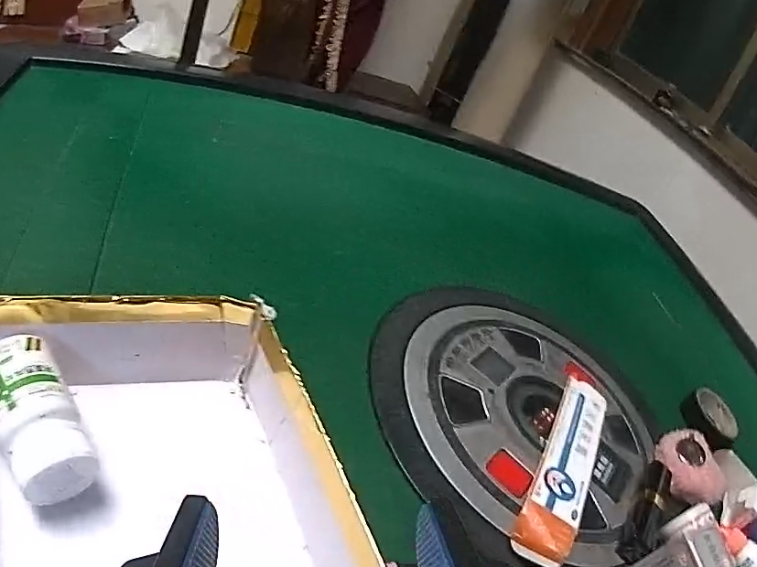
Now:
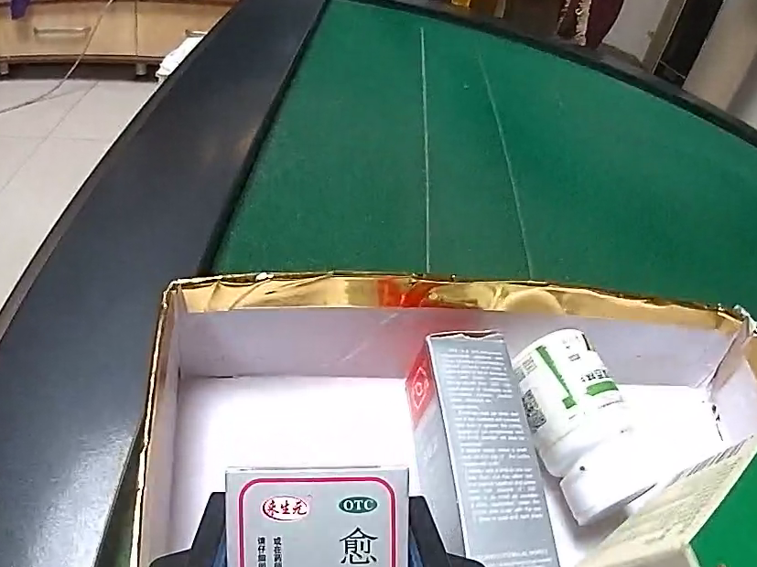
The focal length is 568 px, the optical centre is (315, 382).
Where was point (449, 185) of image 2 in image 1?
[48, 229]
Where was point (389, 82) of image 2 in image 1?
[38, 142]
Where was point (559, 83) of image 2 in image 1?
[226, 117]
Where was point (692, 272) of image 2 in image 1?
[301, 274]
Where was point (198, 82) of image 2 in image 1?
out of view
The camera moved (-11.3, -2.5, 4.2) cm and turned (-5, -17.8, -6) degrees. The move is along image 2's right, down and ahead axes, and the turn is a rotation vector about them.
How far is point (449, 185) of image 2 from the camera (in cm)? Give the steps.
Match in image 1: (48, 229)
Lens distortion: too large to triangulate
Estimated depth ≈ 26.5 cm
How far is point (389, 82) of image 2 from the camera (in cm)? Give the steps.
Match in image 1: (38, 142)
Lens distortion: too large to triangulate
Estimated depth ≈ 32.7 cm
